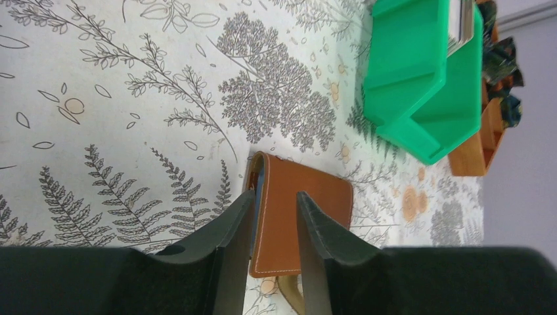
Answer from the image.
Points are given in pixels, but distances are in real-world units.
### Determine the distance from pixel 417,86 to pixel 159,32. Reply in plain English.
It's about 209 mm.

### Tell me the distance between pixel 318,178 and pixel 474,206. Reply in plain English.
Just about 509 mm.

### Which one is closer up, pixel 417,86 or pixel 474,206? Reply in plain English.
pixel 417,86

